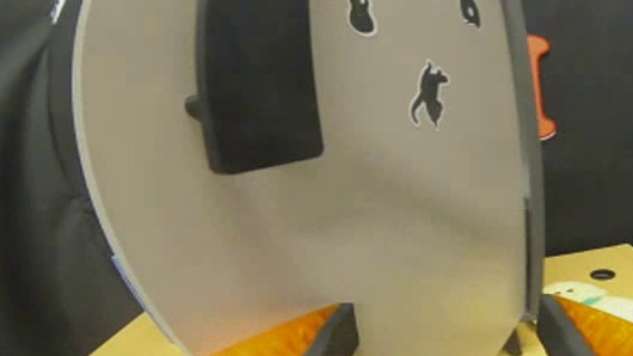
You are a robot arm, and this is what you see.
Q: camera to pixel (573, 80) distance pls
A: Approximately 71.9 cm.
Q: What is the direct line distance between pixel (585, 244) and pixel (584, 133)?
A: Approximately 31.8 cm.
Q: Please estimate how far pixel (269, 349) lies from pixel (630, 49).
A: Approximately 100.5 cm.
